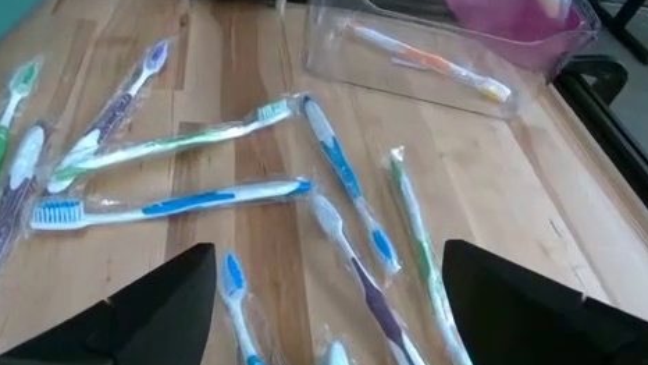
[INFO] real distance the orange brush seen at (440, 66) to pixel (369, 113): 8 centimeters
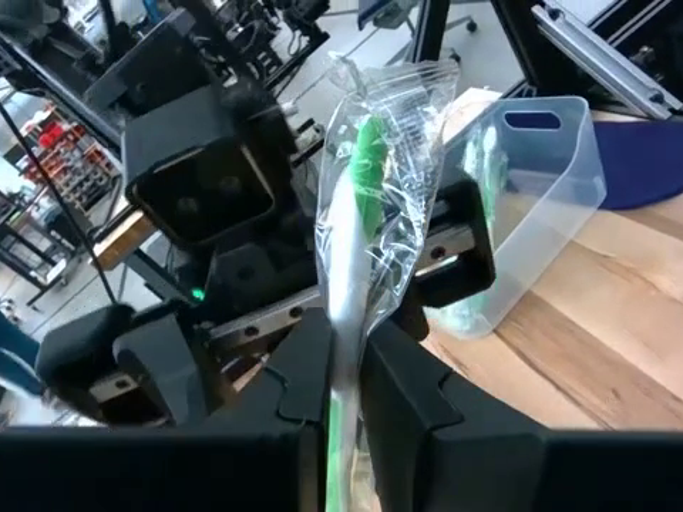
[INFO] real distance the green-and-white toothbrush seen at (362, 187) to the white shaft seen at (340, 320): 3 centimeters
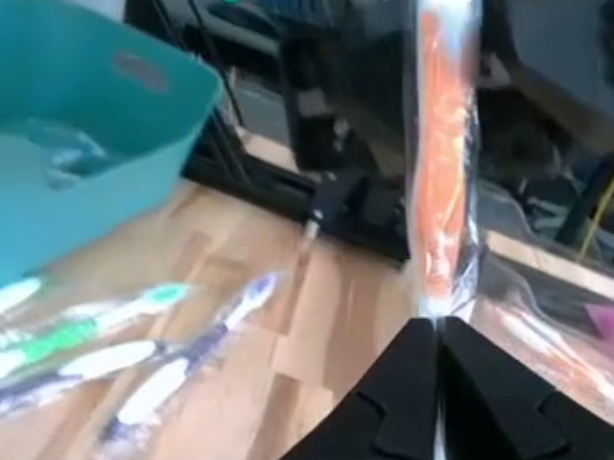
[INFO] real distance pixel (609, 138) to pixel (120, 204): 38 centimeters
